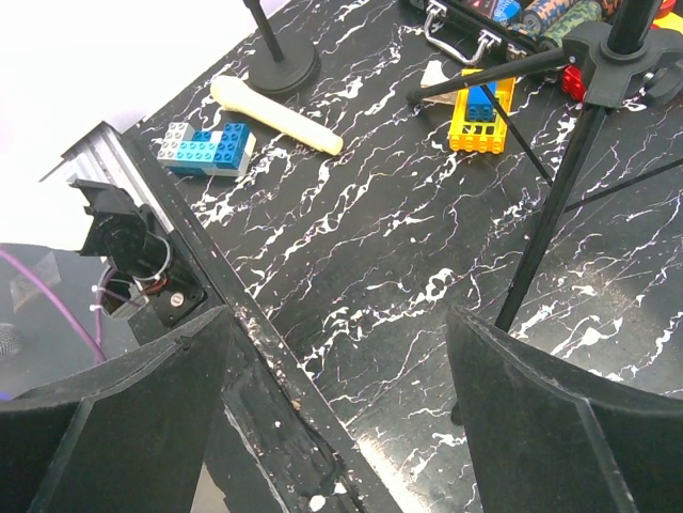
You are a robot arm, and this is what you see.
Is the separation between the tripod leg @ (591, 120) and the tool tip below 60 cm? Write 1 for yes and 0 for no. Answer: 1
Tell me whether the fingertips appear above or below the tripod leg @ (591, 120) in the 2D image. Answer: below
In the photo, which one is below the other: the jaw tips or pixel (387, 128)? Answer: the jaw tips
